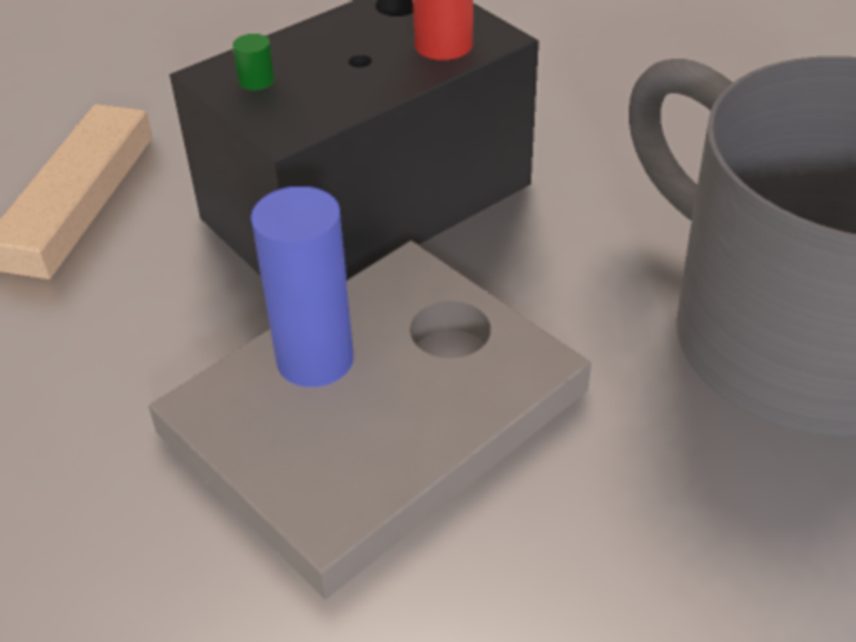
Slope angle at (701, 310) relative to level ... 89 degrees
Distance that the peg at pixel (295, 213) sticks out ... 5.0 cm
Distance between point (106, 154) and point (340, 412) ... 14.2 cm
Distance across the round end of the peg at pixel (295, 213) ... 2.1 cm
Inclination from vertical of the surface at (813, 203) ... 1 degree
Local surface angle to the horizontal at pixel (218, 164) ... 90 degrees
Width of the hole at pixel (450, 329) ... 2.3 cm
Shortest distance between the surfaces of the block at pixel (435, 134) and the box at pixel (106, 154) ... 3.4 cm
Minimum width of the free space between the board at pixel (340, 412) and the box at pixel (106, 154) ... 7.5 cm
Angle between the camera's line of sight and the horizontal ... 44 degrees
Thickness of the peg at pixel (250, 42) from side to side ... 1.0 cm
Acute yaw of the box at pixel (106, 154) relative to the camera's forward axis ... 15 degrees
